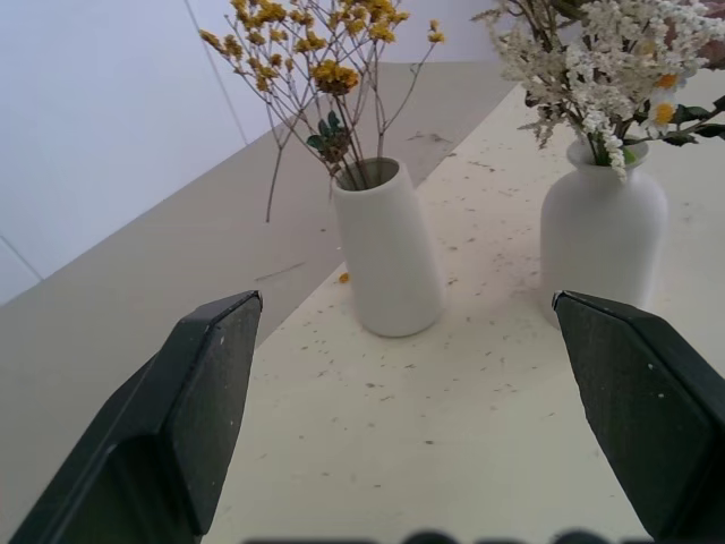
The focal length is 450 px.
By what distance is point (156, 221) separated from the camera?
0.655m

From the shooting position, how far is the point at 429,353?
1.189ft

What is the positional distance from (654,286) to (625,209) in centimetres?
12.9

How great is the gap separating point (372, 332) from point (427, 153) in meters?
0.318

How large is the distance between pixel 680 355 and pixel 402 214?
261mm

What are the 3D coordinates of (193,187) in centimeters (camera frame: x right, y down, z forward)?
(-27.1, -13.9, 71.3)

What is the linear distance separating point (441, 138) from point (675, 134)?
1.373 feet

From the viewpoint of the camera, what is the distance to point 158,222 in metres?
0.651

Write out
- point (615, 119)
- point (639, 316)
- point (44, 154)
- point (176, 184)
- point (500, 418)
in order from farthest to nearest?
1. point (176, 184)
2. point (44, 154)
3. point (500, 418)
4. point (615, 119)
5. point (639, 316)

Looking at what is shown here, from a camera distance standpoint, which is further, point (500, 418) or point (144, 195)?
point (144, 195)

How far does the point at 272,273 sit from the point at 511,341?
10.33 inches

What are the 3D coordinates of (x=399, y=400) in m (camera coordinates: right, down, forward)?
(0.028, 0.095, 0.335)

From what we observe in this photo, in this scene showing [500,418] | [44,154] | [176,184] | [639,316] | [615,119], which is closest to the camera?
[639,316]

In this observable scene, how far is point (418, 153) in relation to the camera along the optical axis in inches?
24.33

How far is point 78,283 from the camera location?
576 millimetres

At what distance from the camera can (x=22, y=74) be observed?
1.695ft

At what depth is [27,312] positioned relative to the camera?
1.818 ft

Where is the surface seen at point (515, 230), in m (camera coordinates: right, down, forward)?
(0.154, -0.044, 0.449)

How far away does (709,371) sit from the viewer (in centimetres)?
6.5

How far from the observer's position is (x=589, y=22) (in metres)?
0.200

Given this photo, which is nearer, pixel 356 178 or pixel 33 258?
pixel 356 178

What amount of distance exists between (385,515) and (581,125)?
25.2cm

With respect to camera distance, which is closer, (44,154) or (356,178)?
(356,178)
